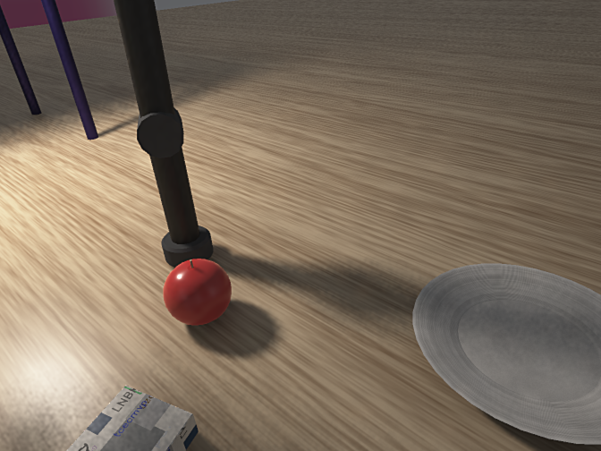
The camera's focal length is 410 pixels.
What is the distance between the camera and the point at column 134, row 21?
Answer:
about 42.8 centimetres
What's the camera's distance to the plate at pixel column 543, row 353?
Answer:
about 43.3 centimetres
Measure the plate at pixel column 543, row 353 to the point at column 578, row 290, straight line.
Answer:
about 11.1 centimetres
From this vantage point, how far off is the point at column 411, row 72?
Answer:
about 152.2 centimetres
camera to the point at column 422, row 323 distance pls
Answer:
about 45.7 centimetres
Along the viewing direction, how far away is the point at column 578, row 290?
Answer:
about 49.1 centimetres
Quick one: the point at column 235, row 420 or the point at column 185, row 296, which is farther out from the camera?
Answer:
the point at column 185, row 296
